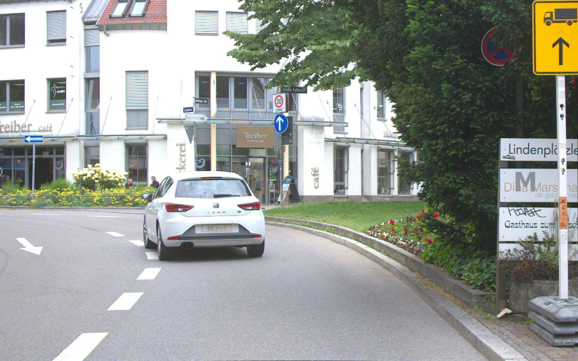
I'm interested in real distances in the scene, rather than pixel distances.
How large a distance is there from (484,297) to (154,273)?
6.48 metres

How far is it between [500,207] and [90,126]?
40.5 metres

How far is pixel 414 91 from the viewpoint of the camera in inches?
445

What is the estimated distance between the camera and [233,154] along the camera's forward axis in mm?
48673

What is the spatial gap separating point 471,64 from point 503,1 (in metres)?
1.79

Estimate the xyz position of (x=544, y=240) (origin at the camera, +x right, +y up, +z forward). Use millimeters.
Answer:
(2286, -565, 9175)

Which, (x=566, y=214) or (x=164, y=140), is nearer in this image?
(x=566, y=214)

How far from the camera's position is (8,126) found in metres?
50.4

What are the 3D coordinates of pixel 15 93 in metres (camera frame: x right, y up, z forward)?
(-14.19, 4.34, 53.97)

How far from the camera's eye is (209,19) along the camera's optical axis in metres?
48.2

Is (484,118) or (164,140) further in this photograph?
(164,140)

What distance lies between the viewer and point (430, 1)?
10.5m

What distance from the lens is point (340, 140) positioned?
51.1 metres

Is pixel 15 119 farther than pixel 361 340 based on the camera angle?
Yes

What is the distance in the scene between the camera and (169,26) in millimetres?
48257

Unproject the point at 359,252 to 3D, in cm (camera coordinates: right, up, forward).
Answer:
(125, -130, 1789)

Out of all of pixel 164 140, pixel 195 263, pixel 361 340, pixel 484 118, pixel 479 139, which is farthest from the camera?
pixel 164 140

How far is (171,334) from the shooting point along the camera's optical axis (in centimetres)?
935

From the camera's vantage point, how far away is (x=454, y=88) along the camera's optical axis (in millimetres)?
9924

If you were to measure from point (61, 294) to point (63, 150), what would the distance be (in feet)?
124

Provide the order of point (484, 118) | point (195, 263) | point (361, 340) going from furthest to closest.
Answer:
point (195, 263) > point (484, 118) > point (361, 340)

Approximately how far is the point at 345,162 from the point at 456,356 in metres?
43.5

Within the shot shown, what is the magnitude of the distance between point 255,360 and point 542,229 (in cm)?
295
